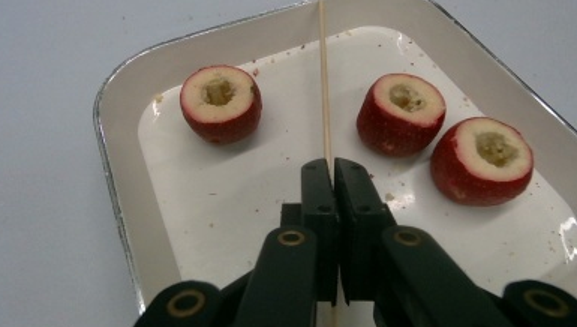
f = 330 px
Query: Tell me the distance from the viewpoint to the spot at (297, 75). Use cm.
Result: About 14.6 cm from the camera.
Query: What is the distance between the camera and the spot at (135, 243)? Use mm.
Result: I'd say 95 mm.
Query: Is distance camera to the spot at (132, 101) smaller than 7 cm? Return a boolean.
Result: False
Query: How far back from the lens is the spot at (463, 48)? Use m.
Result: I'd estimate 0.138 m.
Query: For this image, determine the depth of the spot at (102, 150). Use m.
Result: The depth is 0.107 m.
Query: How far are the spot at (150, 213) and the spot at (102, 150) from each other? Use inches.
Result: approx 1.0 in
